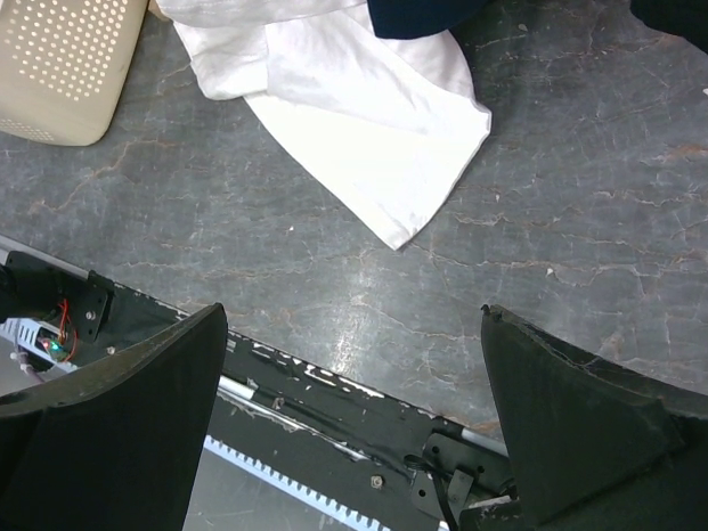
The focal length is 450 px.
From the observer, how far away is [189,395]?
0.380 feet

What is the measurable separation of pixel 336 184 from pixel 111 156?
12.81 inches

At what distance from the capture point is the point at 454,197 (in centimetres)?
41.4

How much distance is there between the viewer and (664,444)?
0.061 m

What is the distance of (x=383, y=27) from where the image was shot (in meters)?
0.248

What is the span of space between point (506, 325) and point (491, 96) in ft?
1.137

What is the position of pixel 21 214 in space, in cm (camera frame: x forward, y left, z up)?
(62.5, 46.9, 7.1)

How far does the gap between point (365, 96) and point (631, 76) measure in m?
0.227

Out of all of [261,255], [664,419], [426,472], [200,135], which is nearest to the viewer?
[664,419]

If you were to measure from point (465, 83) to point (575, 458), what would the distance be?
1.172 ft

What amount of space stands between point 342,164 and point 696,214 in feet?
1.011

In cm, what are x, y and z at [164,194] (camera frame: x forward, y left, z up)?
(53.6, 22.8, 8.6)

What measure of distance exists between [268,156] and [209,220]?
0.329 ft

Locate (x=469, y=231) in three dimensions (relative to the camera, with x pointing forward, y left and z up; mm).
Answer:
(406, -105, 31)

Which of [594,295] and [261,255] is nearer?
[594,295]

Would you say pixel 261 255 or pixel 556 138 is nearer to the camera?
pixel 556 138

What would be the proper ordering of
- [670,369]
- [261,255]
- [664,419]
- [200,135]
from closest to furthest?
[664,419] → [670,369] → [261,255] → [200,135]

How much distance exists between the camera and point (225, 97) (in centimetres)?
50.8

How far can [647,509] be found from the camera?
0.068m

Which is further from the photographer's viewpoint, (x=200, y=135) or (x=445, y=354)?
(x=200, y=135)

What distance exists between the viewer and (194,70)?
525mm

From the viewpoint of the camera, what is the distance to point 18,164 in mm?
639

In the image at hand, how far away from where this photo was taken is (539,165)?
39.0 cm
